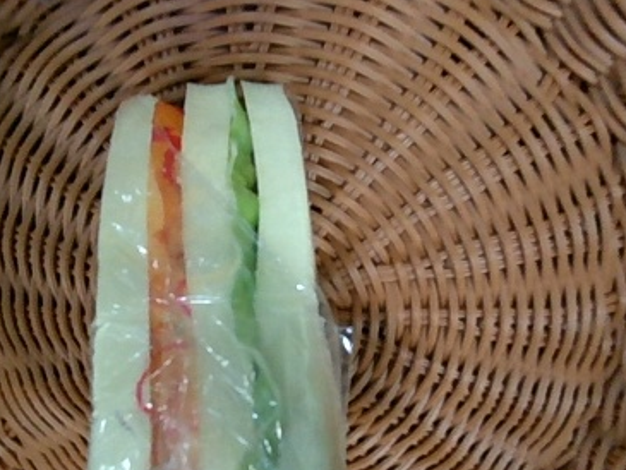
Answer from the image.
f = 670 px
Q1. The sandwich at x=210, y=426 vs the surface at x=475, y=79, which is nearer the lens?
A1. The sandwich at x=210, y=426.

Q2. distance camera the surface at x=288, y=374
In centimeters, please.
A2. 13.9 centimeters.

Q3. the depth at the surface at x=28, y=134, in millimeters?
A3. 201 millimeters.

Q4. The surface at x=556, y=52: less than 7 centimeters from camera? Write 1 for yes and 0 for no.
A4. 0

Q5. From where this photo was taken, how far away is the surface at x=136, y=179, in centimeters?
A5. 15.9 centimeters.

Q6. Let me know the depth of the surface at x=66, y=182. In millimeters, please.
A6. 202 millimeters.

